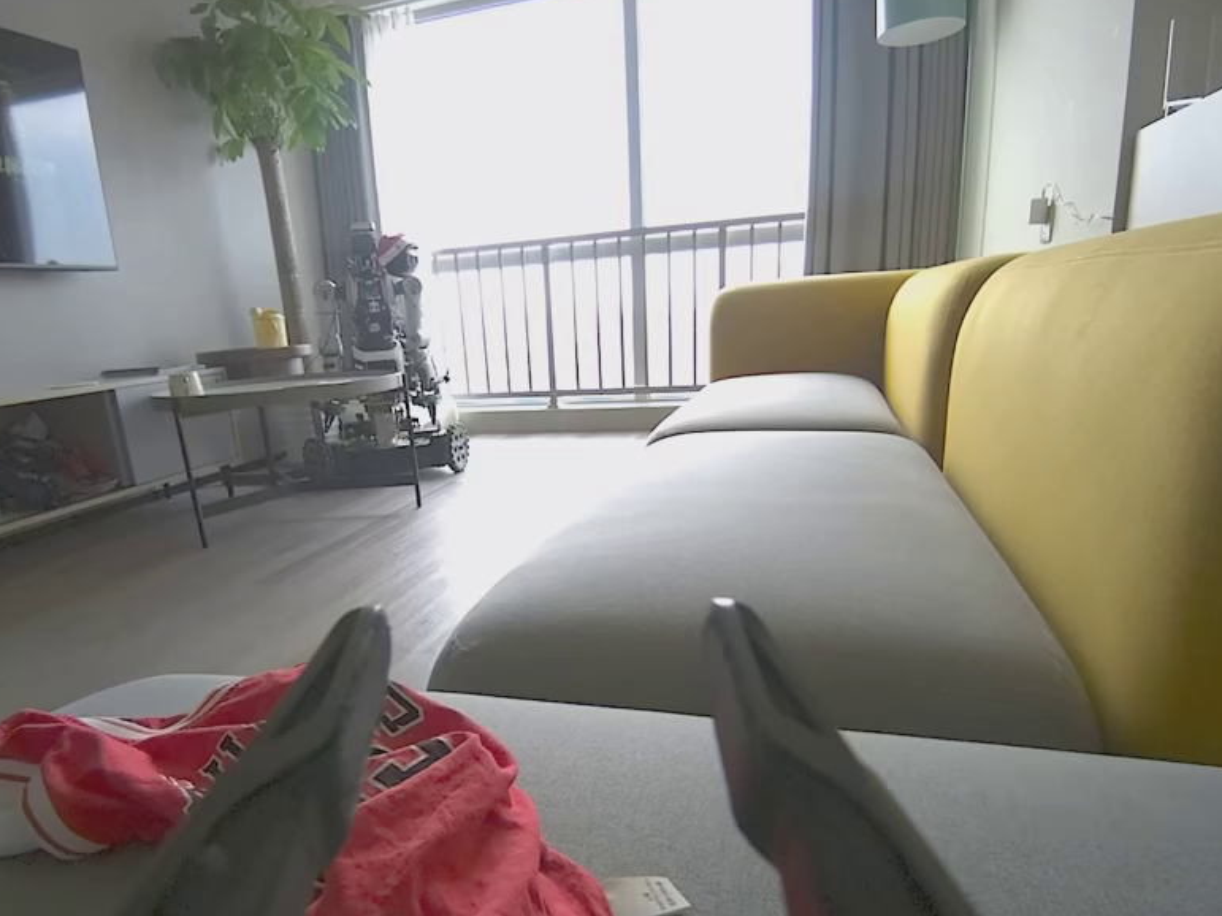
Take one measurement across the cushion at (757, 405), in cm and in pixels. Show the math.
True size ≈ 47.7 cm
Edge pixels: (681, 408), (885, 401)
Apparent size = √((885 − 681)² + (408 − 401)²) = 204 px
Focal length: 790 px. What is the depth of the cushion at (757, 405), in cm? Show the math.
Depth = focal length × true size ÷ apparent size = 790 × 47.7 ÷ 204 = 184.7 cm
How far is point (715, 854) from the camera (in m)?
0.358
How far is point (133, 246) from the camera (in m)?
2.795
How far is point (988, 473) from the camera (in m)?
1.055
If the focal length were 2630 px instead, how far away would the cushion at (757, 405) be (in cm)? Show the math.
Depth = focal length × true size ÷ apparent size = 2630 × 47.7 ÷ 204 = 615.0 cm
